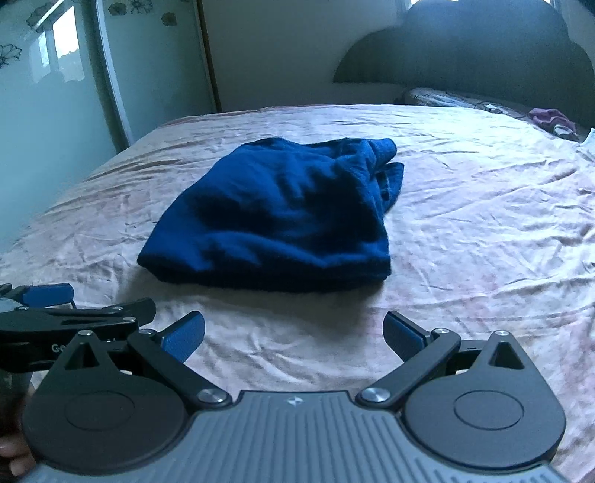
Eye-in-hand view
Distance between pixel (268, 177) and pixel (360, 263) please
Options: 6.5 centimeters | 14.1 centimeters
14.1 centimeters
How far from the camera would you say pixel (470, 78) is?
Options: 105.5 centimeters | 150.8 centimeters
105.5 centimeters
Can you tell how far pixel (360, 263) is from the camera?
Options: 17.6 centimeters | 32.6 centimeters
17.6 centimeters
